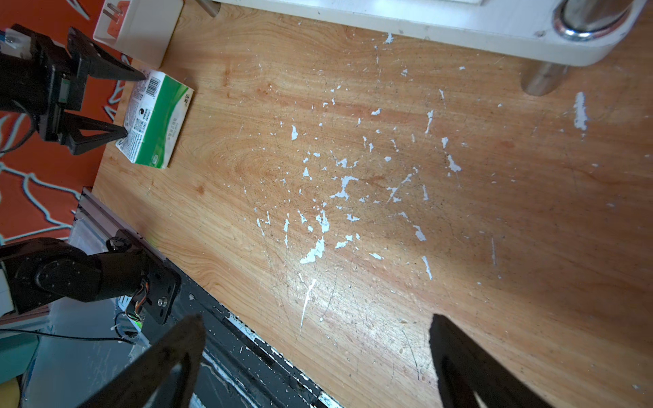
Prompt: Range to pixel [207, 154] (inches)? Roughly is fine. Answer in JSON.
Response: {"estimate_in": 14}

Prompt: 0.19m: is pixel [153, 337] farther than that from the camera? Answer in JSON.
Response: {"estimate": true}

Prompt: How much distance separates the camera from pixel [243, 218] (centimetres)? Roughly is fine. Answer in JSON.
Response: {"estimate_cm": 31}

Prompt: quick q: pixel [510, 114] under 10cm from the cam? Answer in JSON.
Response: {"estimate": false}

